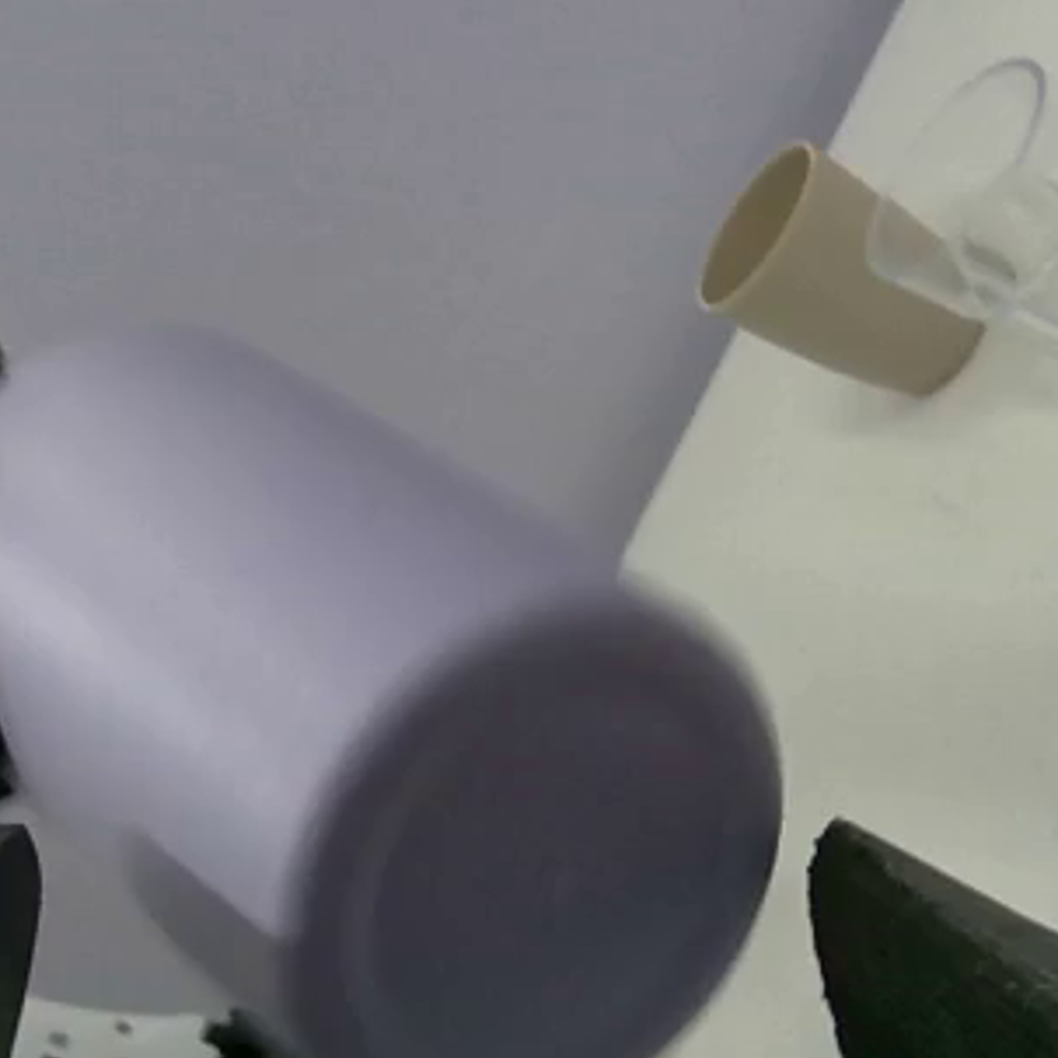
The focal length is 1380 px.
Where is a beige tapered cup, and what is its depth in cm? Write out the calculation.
Location: (794, 281)
Endpoints: (730, 211), (971, 345)
Size in pixels = √((971 − 730)² + (345 − 211)²) = 276 px
True size ≈ 11.9 cm
Depth = focal length × true size ÷ size in pixels = 1380 × 11.9 ÷ 276 = 59.5 cm
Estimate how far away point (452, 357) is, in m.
0.835
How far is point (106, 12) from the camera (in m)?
0.761
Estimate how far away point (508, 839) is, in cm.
13.7
